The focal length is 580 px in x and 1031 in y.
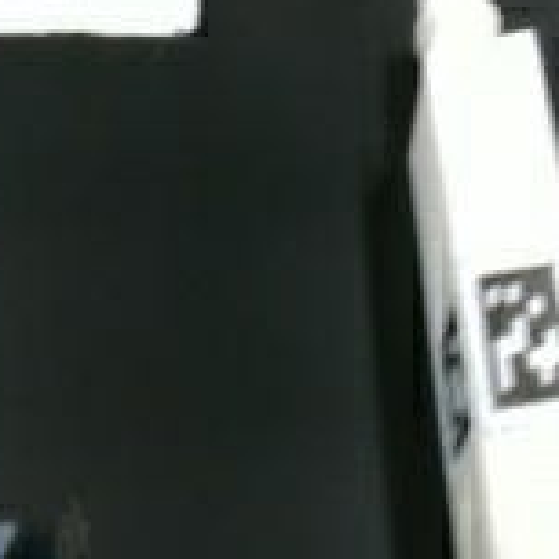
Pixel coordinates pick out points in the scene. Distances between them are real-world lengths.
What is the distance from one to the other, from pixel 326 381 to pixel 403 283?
0.03 metres

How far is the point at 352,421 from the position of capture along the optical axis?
0.17 metres

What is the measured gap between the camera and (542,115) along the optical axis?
6.05 inches

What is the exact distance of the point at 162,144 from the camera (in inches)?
7.71

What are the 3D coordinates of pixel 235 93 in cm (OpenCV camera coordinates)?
(-1.5, -3.6, 20.0)

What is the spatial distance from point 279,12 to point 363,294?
7.0 cm

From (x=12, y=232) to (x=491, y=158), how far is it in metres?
0.15

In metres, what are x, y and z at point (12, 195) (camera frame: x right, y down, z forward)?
(-0.087, -0.016, 0.194)

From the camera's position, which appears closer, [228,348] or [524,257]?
[524,257]

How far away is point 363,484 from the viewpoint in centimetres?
16.1

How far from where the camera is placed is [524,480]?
0.424 feet

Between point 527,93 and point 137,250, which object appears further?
point 137,250

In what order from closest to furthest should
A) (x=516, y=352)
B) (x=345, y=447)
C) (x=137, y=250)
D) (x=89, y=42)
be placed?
(x=516, y=352) < (x=345, y=447) < (x=137, y=250) < (x=89, y=42)

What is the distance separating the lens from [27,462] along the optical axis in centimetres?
16.9

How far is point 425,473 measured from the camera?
0.528 feet

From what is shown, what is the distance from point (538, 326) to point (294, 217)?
77mm

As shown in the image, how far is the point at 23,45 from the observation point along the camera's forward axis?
0.690 ft

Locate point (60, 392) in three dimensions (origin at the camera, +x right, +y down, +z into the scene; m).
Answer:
(-0.065, 0.019, 0.174)

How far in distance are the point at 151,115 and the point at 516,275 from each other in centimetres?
12.2

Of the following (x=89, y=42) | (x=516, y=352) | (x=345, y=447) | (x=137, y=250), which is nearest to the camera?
(x=516, y=352)

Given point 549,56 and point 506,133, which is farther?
point 549,56

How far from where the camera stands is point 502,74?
6.23 inches
